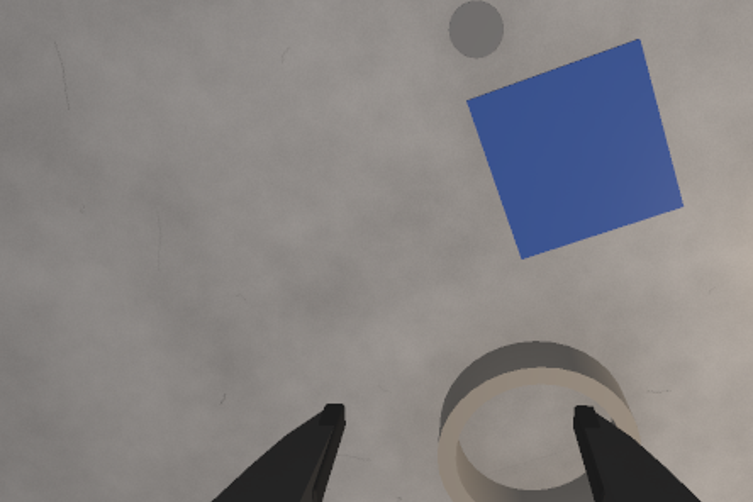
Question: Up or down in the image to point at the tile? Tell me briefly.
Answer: The gripper should go up.

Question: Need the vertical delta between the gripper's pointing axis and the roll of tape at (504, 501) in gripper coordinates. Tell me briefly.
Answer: Just 11.9 centimeters down.

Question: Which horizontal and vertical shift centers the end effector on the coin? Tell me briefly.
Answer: Approximately 0.6 centimeters right and 10.2 centimeters up.

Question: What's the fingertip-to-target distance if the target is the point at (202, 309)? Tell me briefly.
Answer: Close to 17.0 centimeters.

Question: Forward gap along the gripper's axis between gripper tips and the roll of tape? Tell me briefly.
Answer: The roll of tape is 10.6 centimeters ahead.

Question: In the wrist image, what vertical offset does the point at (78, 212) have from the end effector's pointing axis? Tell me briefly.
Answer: Around 2.5 centimeters up, I think.

